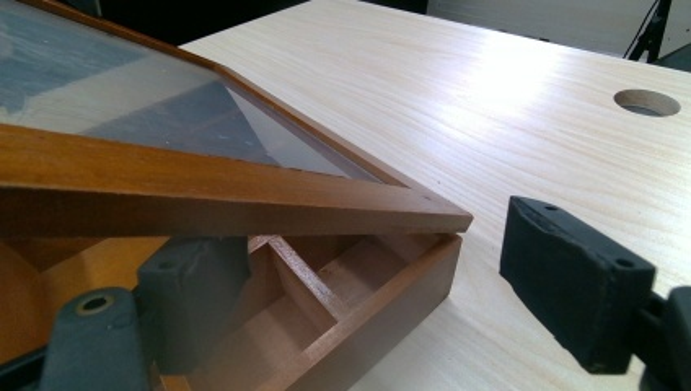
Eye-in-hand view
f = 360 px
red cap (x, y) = Red cap not found.
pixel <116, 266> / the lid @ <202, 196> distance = 8.1in.
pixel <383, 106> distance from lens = 14.2in.
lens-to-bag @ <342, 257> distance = No bag in this image.
